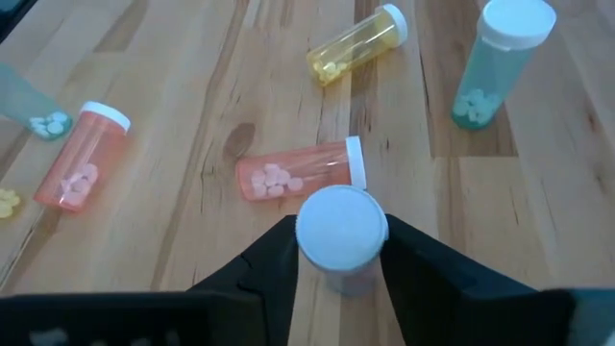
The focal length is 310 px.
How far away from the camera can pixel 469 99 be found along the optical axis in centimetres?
15.8

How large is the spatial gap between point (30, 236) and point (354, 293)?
0.18 metres

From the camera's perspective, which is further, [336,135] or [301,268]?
[336,135]

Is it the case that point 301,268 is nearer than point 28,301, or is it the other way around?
point 28,301

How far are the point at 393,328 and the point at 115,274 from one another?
0.14m

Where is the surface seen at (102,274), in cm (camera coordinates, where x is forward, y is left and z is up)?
(15.5, 10.7, -5.1)

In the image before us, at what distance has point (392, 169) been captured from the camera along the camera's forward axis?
0.533ft

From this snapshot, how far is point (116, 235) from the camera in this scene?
16.5 cm

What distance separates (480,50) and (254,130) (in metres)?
0.12

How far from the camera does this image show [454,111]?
17.1 cm

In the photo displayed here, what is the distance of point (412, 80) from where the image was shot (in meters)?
0.19

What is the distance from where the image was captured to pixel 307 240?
0.08 m

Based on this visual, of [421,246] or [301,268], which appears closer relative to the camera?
[421,246]

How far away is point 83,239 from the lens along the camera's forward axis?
166 millimetres

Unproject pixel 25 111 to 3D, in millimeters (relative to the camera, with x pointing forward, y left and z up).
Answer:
(194, 182, 39)

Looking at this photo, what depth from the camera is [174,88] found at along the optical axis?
217 millimetres

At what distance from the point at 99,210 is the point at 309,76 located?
0.15 m
